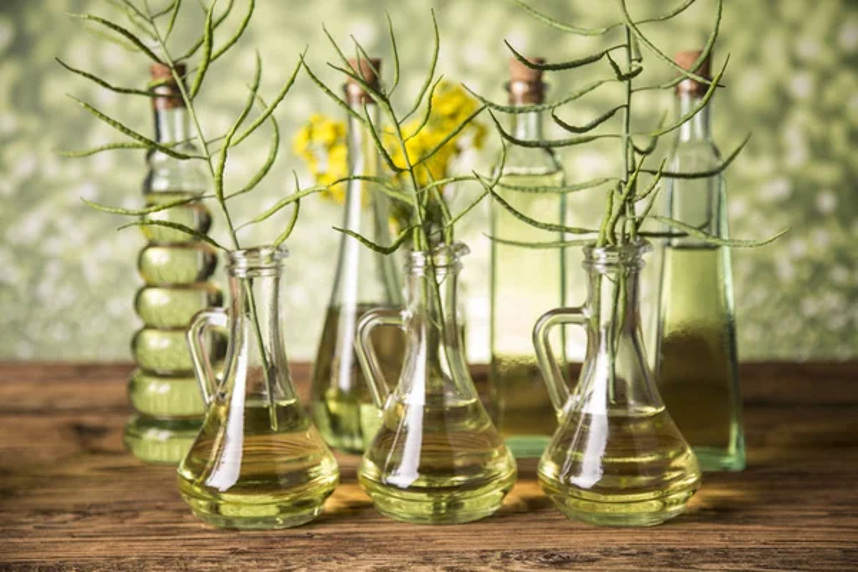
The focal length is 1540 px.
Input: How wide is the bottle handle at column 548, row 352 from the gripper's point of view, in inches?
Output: About 1.3in.
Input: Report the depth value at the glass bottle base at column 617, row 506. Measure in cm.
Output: About 84.7cm.
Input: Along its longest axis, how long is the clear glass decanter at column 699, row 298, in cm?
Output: About 25.9cm.
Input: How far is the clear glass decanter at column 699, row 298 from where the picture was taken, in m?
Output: About 0.954m.
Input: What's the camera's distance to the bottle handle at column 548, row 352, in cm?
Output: About 88.4cm.
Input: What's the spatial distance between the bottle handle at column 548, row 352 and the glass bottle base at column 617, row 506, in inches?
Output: About 3.8in.
